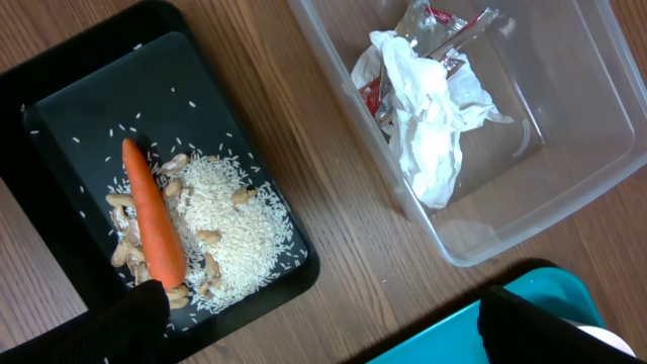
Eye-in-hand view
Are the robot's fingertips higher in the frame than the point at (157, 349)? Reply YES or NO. YES.
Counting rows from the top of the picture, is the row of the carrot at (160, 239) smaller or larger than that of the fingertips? The row number is smaller for the carrot at (160, 239).
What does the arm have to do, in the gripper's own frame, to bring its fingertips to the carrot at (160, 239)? The hand-frame displacement from the fingertips to the carrot at (160, 239) is 14.2 cm to the left, 9.5 cm down and 16.0 cm forward.
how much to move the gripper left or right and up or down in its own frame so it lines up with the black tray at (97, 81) Shift 20.4 cm to the left and 2.6 cm up.
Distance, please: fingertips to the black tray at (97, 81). About 30.9 cm from the black tray at (97, 81).
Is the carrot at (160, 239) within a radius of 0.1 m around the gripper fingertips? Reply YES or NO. NO.
